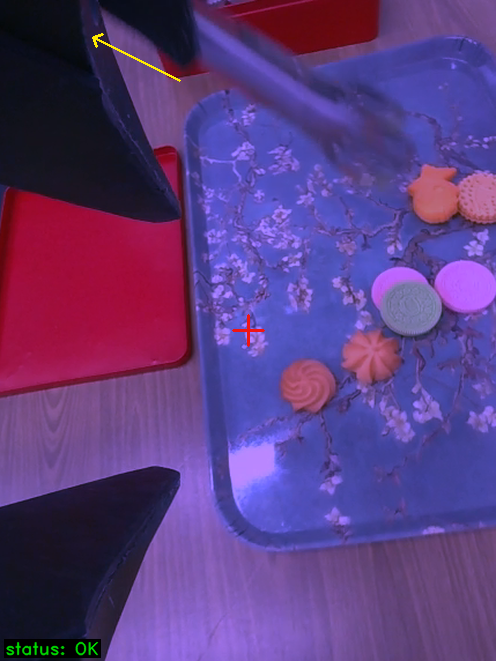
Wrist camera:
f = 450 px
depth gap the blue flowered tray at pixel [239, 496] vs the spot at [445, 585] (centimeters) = 5
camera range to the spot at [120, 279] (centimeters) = 43
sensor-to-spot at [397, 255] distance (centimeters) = 38
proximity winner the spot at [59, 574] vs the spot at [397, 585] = spot at [59, 574]
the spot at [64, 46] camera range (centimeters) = 7
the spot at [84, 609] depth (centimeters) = 7
